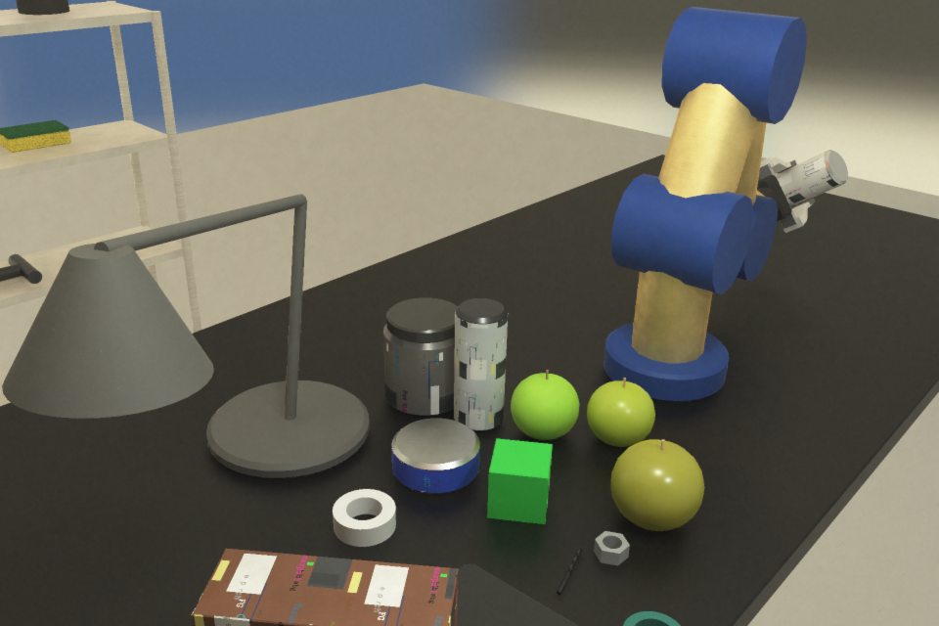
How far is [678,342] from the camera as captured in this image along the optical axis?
98.1 centimetres

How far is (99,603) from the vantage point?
69.9 cm

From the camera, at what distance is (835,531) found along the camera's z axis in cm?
222.4

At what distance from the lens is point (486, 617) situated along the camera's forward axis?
0.682 metres

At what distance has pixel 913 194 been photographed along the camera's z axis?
4667 mm

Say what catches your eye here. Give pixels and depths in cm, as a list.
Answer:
- cube [519,481]: 77.6 cm
- can [479,363]: 88.2 cm

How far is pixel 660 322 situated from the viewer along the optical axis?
0.975 metres

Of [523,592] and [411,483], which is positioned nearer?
[523,592]

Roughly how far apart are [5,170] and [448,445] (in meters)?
1.154

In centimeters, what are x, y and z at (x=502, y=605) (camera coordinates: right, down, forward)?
(2.6, 23.0, 69.3)

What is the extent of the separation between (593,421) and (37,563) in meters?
0.518

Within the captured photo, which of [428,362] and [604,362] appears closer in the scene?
[428,362]

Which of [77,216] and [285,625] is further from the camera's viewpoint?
[77,216]

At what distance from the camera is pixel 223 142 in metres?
5.299

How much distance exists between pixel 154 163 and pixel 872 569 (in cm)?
414.1

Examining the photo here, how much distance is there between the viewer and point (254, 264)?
12.014 ft

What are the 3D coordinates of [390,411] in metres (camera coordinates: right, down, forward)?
(-0.085, 0.107, 0.956)

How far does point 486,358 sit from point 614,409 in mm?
136
